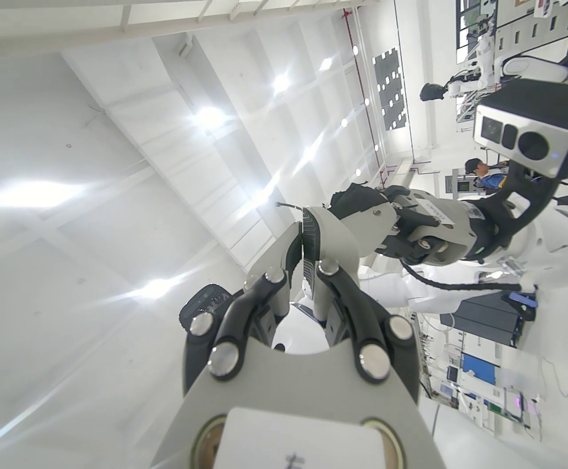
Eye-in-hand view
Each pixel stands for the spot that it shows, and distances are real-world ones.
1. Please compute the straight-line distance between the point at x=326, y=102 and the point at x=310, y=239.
About 6.28 m.
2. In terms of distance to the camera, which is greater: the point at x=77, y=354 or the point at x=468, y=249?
The point at x=77, y=354.
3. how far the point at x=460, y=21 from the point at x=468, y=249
About 7.14 m.
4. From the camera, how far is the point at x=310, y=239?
About 0.11 m.
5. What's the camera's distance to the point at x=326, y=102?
About 5.45 m.
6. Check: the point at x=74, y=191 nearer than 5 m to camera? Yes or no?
Yes.
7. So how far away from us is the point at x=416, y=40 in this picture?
About 5.13 m.
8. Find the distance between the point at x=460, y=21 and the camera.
About 4.46 m.
